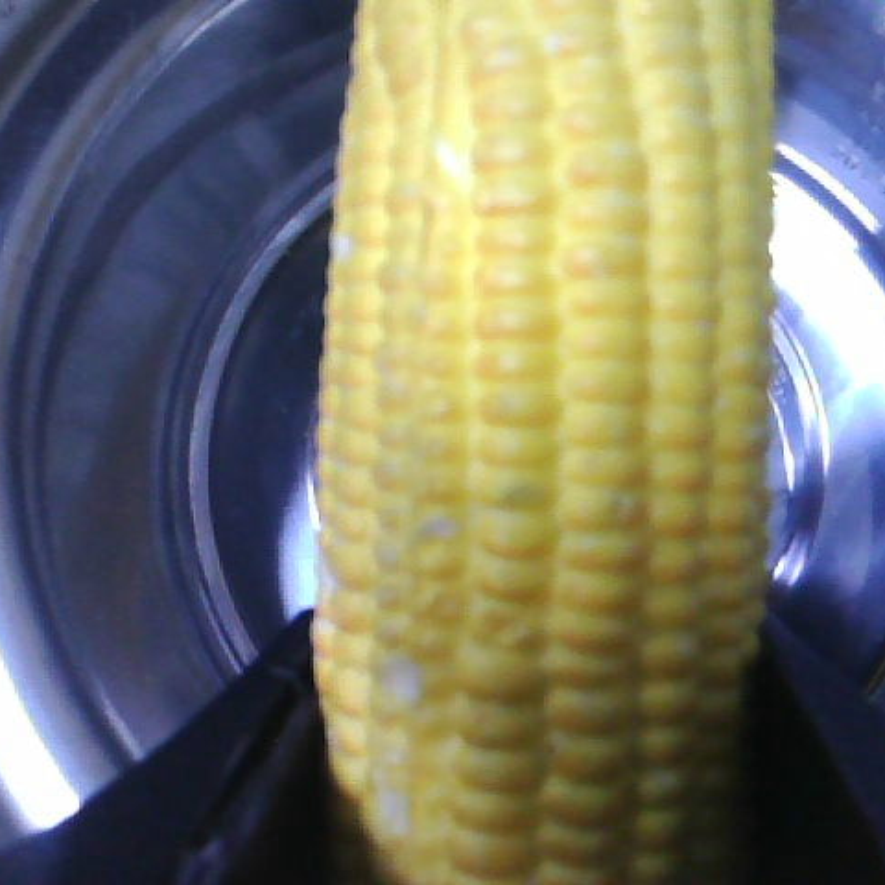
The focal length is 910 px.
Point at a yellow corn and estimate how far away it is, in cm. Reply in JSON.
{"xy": [544, 364], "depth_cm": 7.8}
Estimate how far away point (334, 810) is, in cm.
7.1
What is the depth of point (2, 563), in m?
0.146
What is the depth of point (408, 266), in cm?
8.3
